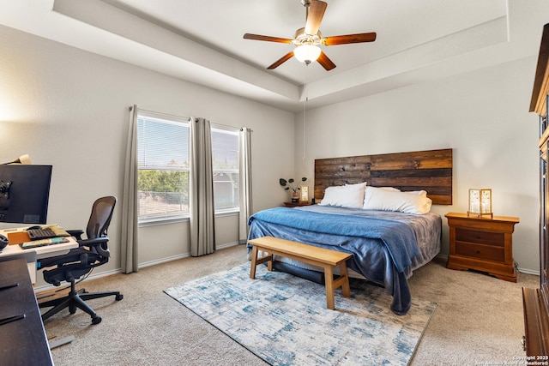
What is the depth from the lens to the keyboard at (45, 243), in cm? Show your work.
Opposite edges: (20, 246), (68, 238)
Physical size parallel to the image plane: about 32.8 cm
Size in the image = sqrt((68 - 20)^2 + (246 - 238)^2) = 49 px
Focal length: about 260 px
Depth = focal length * physical size / size in the image = 260 * 32.8 / 49 = 174.0 cm
